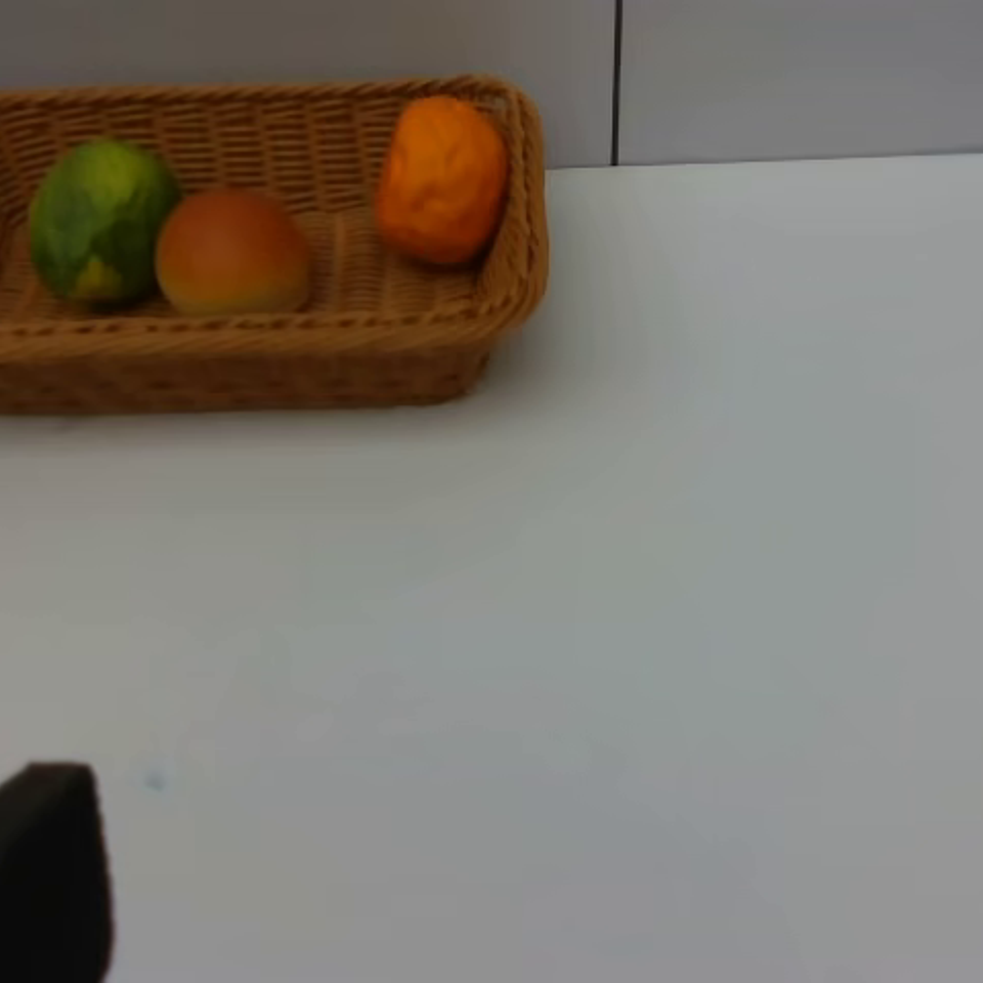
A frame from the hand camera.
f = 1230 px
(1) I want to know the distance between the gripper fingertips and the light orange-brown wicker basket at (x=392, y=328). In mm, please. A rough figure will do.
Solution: 379 mm
